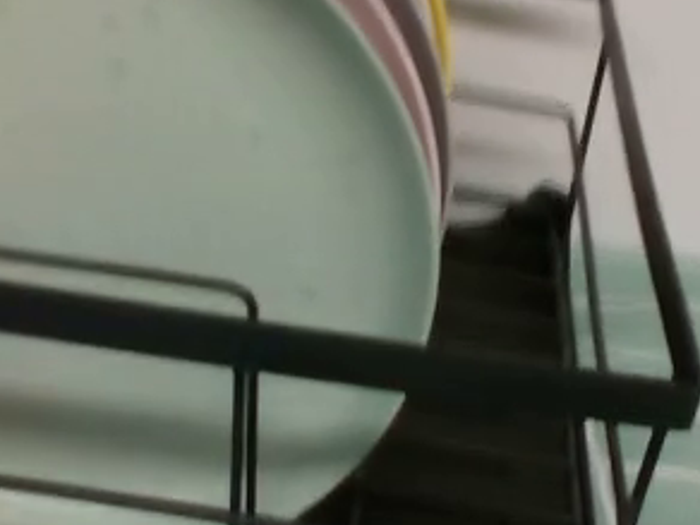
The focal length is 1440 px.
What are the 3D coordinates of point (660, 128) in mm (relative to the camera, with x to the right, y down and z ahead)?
(132, -57, 615)

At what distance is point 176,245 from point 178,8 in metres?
0.06

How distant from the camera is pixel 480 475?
0.47m

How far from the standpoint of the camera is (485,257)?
0.60 meters

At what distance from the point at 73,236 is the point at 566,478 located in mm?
200

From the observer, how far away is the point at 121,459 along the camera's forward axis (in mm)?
388

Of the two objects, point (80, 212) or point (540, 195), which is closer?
point (80, 212)

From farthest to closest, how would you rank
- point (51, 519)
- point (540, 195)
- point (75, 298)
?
point (540, 195) > point (51, 519) > point (75, 298)

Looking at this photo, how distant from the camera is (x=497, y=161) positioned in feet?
2.07

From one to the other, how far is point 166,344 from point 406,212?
3.21 inches

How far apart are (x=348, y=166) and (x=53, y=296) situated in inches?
3.39

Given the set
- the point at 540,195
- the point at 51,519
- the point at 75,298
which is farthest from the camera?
the point at 540,195

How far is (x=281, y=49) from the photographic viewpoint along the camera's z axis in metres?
0.35

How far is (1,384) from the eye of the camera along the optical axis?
0.38 m

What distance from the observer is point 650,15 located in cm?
59.1

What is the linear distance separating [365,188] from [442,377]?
7.0 centimetres

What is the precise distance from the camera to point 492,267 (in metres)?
0.60

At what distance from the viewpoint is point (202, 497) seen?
389 mm

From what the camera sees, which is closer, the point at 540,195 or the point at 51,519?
the point at 51,519

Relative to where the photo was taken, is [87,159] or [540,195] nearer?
[87,159]

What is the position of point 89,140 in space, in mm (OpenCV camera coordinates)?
(-62, -29, 353)

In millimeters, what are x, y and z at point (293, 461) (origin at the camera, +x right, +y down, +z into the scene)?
(-15, 53, 384)

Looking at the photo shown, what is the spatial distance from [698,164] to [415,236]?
0.29 meters
